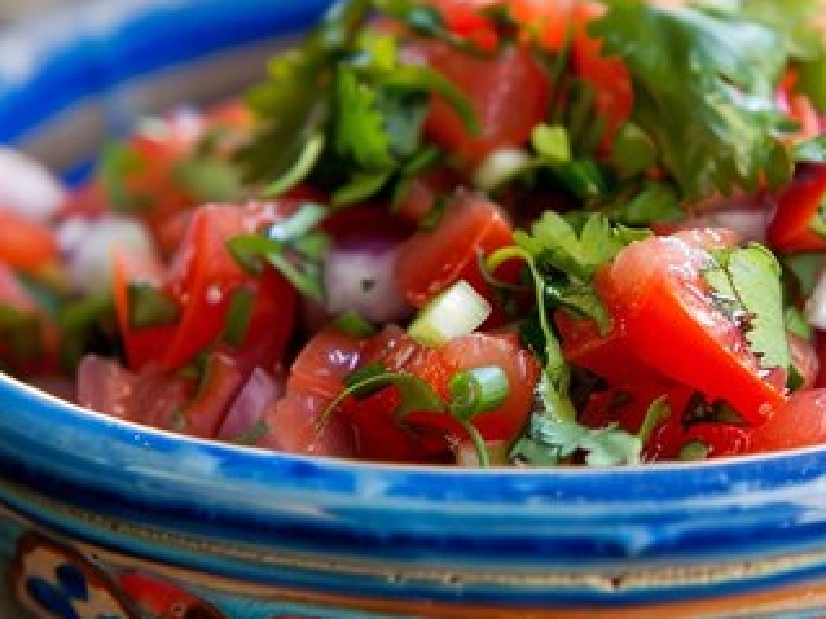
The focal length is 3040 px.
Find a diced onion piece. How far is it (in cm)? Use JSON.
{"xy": [14, 182], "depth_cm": 38.8}
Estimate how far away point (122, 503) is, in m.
0.295
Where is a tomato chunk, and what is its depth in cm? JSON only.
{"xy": [684, 322], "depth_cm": 30.9}
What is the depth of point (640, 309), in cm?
31.1
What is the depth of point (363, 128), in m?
0.343
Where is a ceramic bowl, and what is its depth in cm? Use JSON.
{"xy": [545, 571], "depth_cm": 28.7}
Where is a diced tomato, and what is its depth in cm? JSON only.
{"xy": [438, 379], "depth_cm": 31.4}
